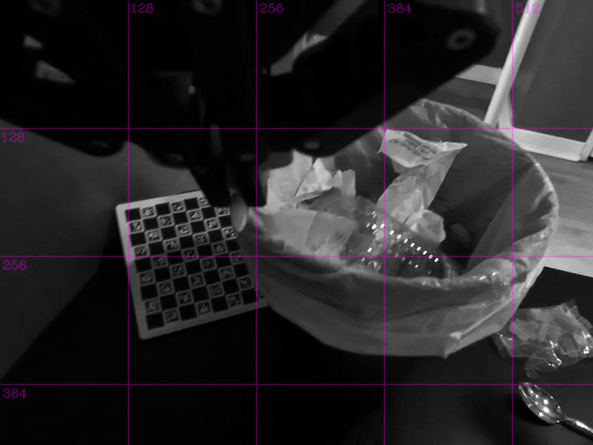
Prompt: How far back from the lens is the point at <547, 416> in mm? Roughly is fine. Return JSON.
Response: {"estimate_mm": 496}

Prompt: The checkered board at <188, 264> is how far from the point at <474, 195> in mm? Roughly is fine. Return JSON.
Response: {"estimate_mm": 377}

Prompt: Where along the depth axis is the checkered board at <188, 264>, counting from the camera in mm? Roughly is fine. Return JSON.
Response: {"estimate_mm": 621}

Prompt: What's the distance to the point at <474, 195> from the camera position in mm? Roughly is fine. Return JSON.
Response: {"estimate_mm": 452}

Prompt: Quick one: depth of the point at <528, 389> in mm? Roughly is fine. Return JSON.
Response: {"estimate_mm": 516}

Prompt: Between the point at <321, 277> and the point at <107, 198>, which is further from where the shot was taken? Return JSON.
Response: {"estimate": "point at <107, 198>"}

